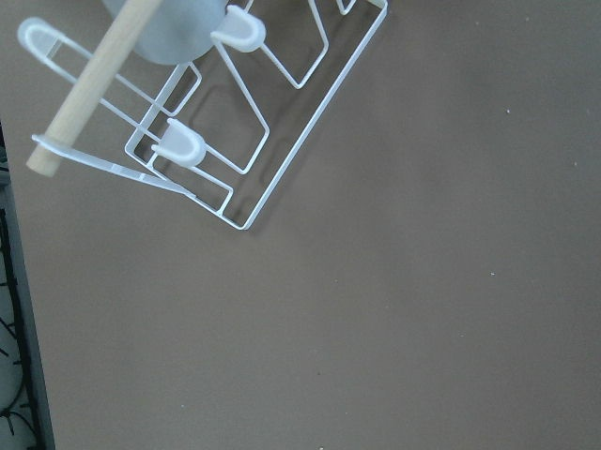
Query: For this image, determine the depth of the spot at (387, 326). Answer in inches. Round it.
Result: 14
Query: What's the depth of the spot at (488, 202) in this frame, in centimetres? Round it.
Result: 35
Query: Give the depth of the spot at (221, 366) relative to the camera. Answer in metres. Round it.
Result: 0.37
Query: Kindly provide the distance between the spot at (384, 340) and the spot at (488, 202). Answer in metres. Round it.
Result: 0.14
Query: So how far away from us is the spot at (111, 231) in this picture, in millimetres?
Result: 390
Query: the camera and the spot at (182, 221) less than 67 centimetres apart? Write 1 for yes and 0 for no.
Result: 1
